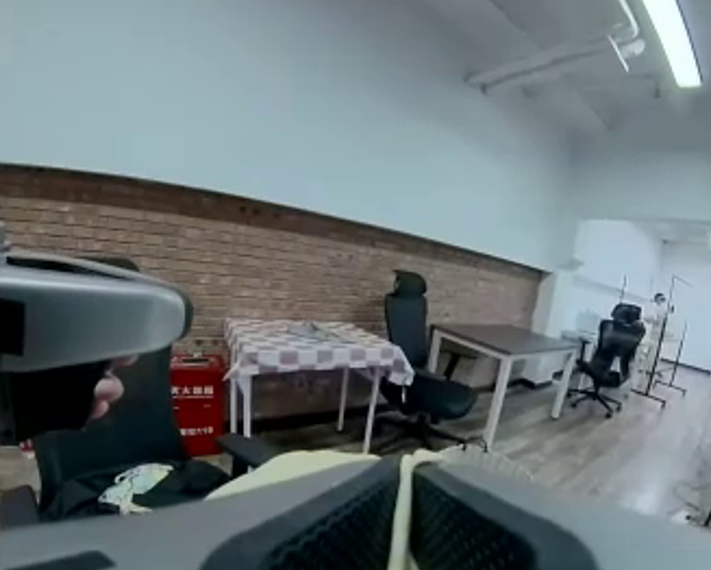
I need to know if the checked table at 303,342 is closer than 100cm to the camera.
No
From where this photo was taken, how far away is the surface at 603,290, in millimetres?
Approximately 3992mm
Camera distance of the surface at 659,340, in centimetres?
Approximately 307.9cm
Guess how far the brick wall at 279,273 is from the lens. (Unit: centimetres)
Approximately 196.9cm
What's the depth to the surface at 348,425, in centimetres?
Approximately 223.5cm
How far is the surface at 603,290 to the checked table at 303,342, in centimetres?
Approximately 458.5cm
